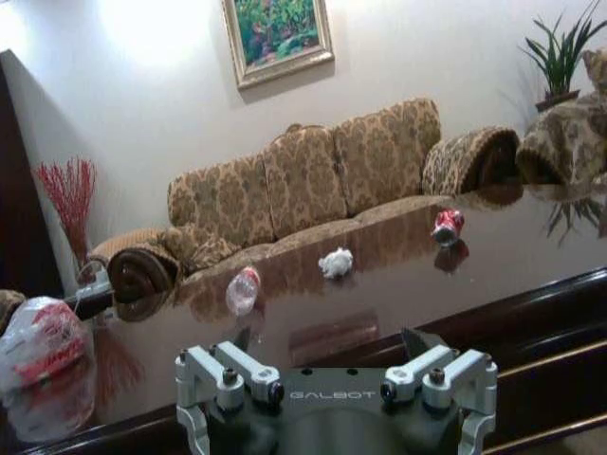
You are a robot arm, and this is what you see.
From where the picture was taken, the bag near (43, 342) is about 0.66 m away.
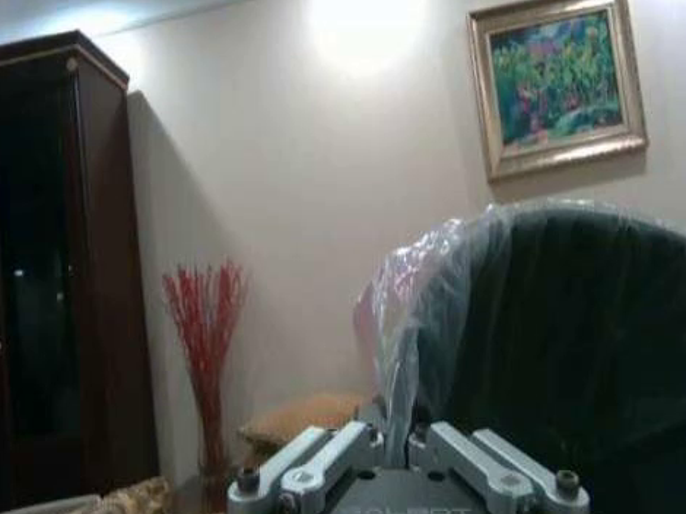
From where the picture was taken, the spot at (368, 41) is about 2.40 m away.
